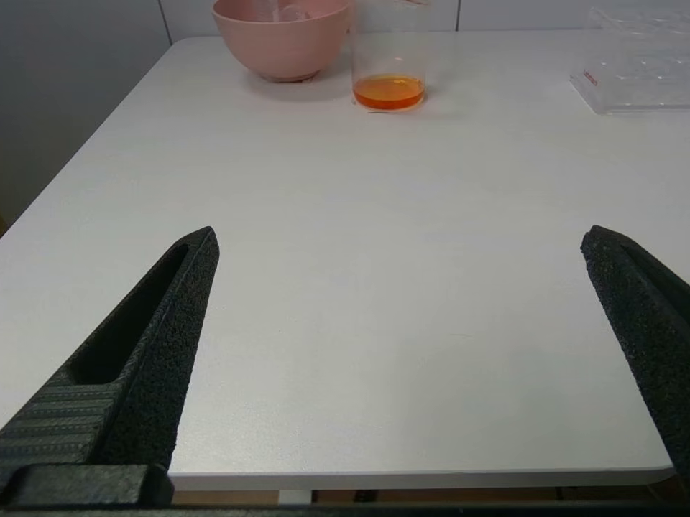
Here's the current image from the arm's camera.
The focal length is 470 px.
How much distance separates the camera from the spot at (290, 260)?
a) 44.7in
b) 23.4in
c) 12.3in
c

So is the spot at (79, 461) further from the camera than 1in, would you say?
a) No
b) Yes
b

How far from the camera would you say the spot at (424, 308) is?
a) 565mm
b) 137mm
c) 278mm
c

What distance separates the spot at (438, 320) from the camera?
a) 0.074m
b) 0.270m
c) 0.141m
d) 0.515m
b

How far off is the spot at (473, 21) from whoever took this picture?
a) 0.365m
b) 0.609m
b

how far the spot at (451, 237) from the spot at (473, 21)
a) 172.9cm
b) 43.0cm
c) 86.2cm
b

